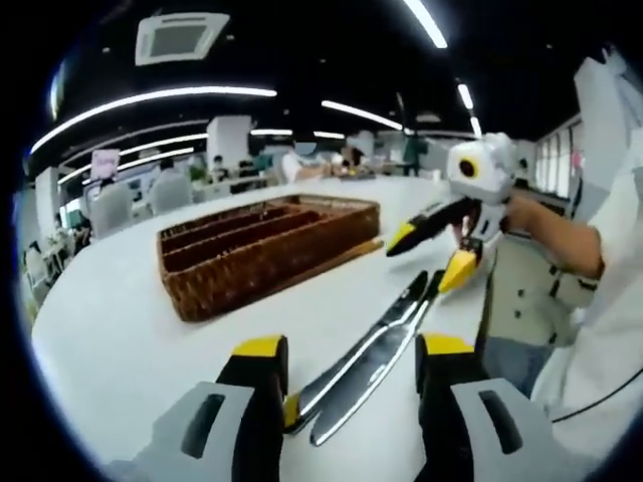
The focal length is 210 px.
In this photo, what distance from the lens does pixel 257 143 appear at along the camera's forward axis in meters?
3.482

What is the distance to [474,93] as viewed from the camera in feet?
8.650

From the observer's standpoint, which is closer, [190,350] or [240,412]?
[240,412]

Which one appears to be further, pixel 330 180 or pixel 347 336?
pixel 330 180

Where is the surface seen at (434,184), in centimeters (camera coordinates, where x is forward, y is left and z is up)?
(120.1, -58.2, 39.6)

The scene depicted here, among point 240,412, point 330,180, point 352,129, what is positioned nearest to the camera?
point 240,412

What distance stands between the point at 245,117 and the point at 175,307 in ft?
14.052

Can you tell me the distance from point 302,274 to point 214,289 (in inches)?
4.06

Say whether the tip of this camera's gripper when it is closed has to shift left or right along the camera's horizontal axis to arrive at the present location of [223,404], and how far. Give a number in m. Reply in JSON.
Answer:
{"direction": "left", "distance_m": 0.038}

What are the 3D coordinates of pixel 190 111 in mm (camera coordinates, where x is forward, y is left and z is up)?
(2667, 2867, 2586)

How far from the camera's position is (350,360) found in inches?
5.10

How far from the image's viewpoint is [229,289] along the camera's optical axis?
184 mm

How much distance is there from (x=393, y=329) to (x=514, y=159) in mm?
228

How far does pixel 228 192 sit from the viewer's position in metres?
2.395

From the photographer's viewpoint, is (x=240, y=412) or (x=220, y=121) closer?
(x=240, y=412)

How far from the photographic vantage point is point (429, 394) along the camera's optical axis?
6.5 cm

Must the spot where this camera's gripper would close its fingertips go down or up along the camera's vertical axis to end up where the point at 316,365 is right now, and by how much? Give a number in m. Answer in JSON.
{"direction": "down", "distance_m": 0.028}

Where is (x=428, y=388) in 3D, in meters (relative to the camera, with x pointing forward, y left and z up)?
(0.066, -0.035, -0.056)

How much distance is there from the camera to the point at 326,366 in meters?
0.127

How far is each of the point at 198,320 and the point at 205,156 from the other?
4.416 meters

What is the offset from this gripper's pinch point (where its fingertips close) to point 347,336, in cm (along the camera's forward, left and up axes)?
(2.8, -0.7, -1.7)

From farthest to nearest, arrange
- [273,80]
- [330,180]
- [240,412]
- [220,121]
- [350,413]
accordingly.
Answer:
[220,121], [273,80], [330,180], [350,413], [240,412]

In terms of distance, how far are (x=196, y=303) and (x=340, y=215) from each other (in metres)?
0.211

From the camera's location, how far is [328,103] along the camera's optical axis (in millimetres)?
3511

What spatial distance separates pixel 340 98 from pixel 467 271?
4.413 metres

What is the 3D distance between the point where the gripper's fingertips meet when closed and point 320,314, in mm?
56

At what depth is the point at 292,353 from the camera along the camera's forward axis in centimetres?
13.6
